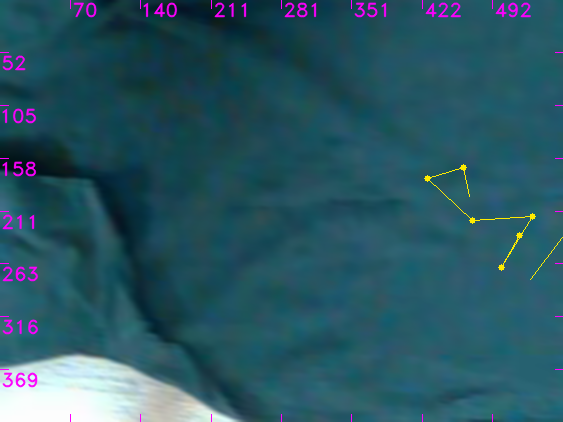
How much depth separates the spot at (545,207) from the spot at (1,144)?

16.6 centimetres

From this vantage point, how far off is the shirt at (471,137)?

32.6 centimetres

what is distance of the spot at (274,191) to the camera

38.1 centimetres

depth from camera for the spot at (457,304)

33.0 centimetres

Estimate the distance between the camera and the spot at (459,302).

33.0 centimetres

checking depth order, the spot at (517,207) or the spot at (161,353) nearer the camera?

the spot at (517,207)

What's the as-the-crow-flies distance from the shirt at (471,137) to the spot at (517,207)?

3.7 centimetres

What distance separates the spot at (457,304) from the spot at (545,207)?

5.9 centimetres

